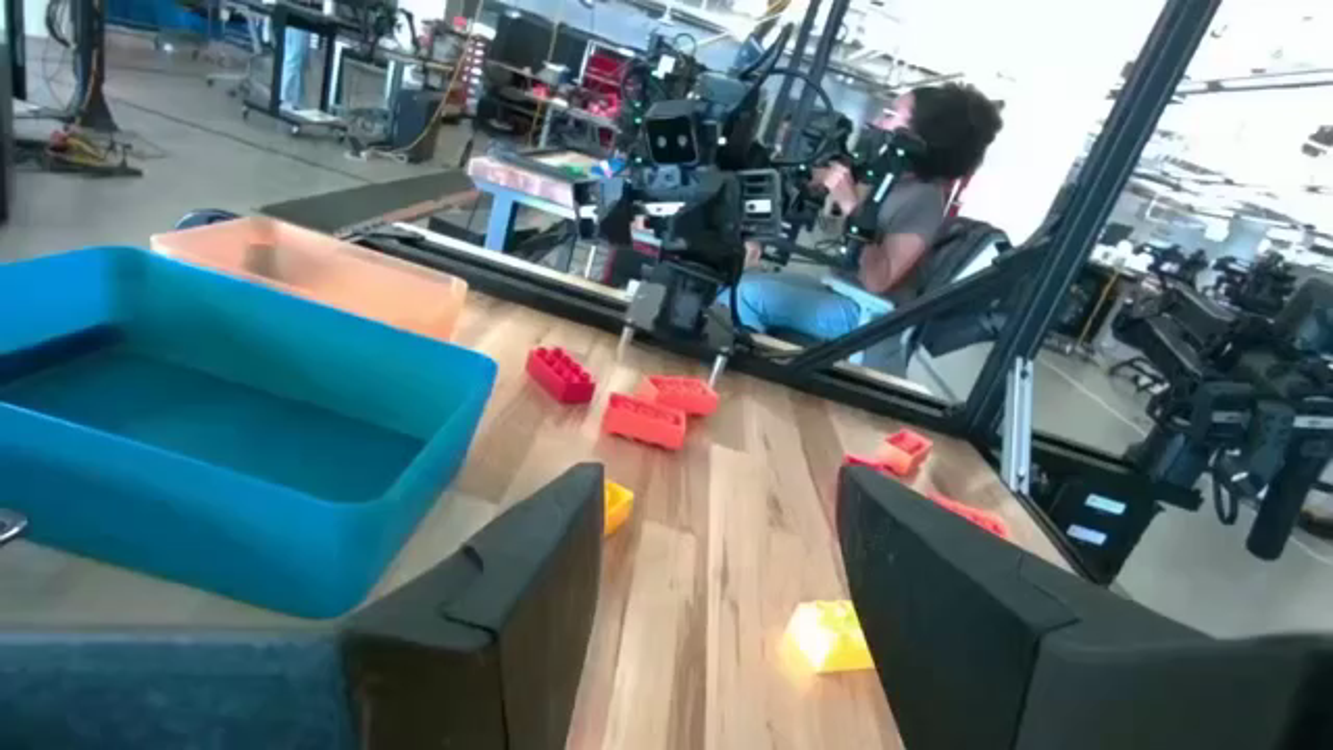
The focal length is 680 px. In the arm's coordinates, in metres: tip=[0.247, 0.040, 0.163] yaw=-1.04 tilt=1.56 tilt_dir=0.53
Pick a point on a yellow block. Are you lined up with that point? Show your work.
Yellow block: at (825, 636)
Going straight down, the gripper lands: below the image
Offset right in the image ≈ 0.122 m
Offset up in the image ≈ 0.189 m
Image right, in the arm's axes = (cos(yaw), sin(yaw)) = (cos(-1.04), sin(-1.04)) = (0.506, -0.862)
Image up, in the arm's axes = (-sin(yaw), cos(yaw)) = (0.862, 0.506)
Move = offset right × image right + offset up × image up = 0.122 × (0.506, -0.862) + 0.189 × (0.862, 0.506) = (0.225, -0.010) m
Goal = tip + move = (0.247, 0.040) + (0.225, -0.010) = (0.472, 0.030) m
Length of the move = √(0.225² + (-0.010)²) = 0.225 m
Lined up (within 0.02 m)? 0.225 ≥ 0.02, so no
